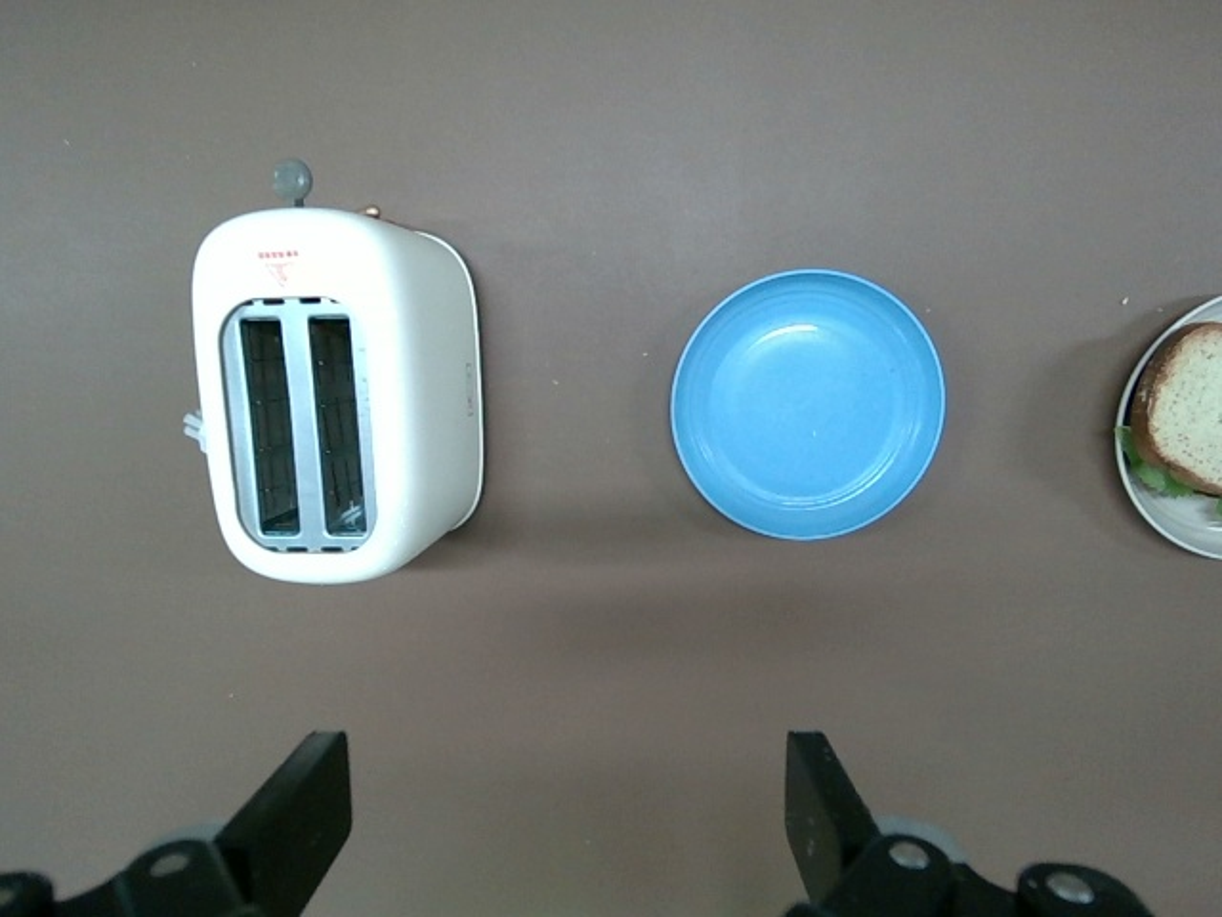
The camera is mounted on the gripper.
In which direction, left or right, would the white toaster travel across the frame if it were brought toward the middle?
right

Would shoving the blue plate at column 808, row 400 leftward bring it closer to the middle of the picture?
yes

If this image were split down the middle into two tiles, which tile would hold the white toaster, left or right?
left

